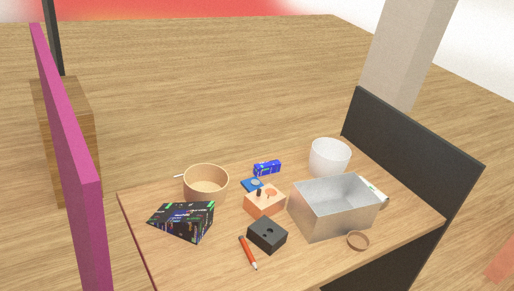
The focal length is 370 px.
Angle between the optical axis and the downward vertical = 56°
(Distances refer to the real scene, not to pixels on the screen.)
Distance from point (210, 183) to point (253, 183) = 5.6 inches
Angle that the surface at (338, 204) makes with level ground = 0°
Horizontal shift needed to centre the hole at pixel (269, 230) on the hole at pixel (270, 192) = 5.9 inches
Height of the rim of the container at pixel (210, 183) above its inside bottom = 2.8 inches
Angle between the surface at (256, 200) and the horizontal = 1°
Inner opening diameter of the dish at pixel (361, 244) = 2.5 inches
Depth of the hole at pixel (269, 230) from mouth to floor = 0.5 inches
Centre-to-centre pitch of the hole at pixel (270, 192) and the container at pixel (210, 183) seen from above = 8.1 inches
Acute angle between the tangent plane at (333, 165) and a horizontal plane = 88°
